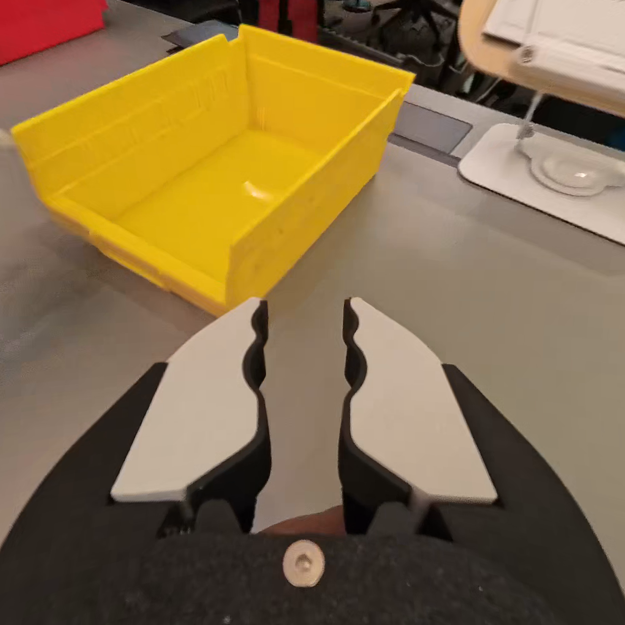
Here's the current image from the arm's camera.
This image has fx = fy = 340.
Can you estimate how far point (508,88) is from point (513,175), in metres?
1.738 metres.
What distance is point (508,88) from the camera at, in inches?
67.9 inches.
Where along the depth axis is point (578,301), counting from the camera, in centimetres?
32.1 centimetres.
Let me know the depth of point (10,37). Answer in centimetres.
58.6 centimetres.
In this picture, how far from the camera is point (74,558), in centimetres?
5.1 centimetres.
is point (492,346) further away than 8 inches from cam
Yes.
